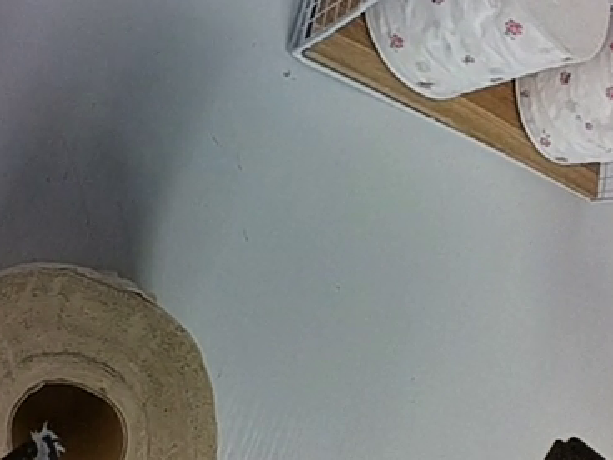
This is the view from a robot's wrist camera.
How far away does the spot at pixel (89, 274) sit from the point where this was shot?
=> 17.4 cm
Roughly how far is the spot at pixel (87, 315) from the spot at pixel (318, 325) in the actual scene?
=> 17.8 cm
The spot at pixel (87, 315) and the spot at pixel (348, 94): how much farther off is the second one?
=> 17.3 cm
